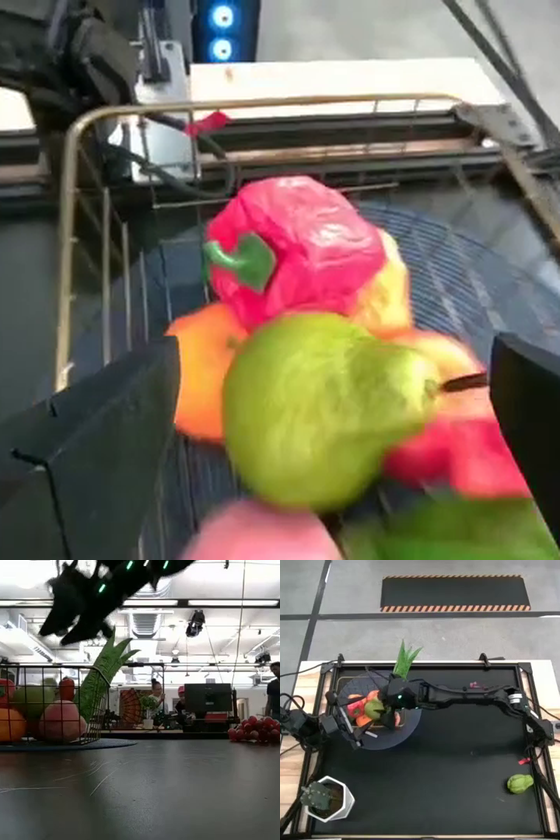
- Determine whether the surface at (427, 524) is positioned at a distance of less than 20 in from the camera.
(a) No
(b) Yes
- (b) Yes
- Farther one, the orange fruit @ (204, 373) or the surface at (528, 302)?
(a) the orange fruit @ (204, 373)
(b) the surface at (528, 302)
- (b) the surface at (528, 302)
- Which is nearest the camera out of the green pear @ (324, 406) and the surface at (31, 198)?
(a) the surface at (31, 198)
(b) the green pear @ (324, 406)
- (b) the green pear @ (324, 406)
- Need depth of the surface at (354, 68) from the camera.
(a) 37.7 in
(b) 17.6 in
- (b) 17.6 in
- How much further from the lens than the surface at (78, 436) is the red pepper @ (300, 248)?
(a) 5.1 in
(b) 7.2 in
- (a) 5.1 in
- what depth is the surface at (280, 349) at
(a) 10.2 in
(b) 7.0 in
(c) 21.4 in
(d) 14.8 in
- (b) 7.0 in
